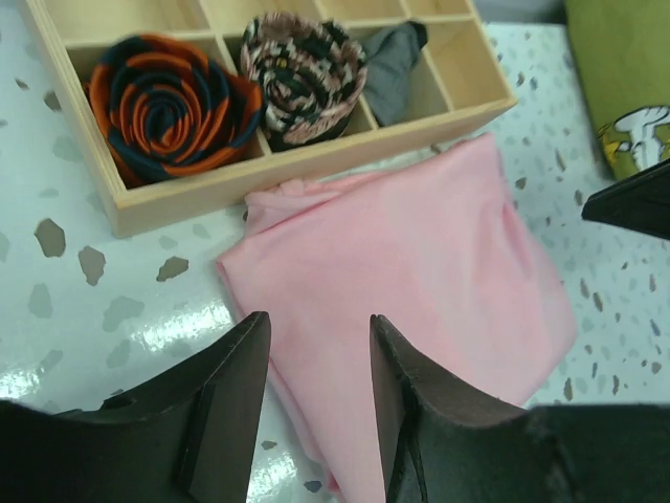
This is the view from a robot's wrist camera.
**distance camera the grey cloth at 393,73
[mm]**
281 mm

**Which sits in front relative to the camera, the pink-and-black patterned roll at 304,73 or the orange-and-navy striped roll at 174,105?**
the orange-and-navy striped roll

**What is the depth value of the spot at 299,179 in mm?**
261 mm

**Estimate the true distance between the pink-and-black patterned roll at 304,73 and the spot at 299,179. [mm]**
63 mm

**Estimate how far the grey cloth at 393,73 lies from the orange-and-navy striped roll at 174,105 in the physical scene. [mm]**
149 mm

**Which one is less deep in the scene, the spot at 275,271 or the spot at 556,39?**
the spot at 275,271

